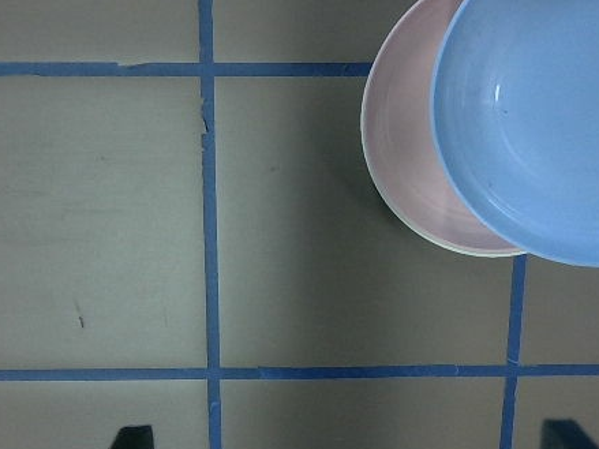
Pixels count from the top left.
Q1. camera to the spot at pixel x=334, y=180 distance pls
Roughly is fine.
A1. Approx. 48 centimeters.

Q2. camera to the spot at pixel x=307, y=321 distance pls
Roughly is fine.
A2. Approx. 51 centimeters.

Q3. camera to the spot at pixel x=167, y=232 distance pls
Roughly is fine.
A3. Approx. 49 centimeters.

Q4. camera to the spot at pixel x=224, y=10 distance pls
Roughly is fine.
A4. Approx. 45 centimeters.

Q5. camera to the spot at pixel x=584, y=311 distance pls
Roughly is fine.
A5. Approx. 51 centimeters.

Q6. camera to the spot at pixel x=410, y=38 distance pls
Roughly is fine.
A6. Approx. 44 centimeters.

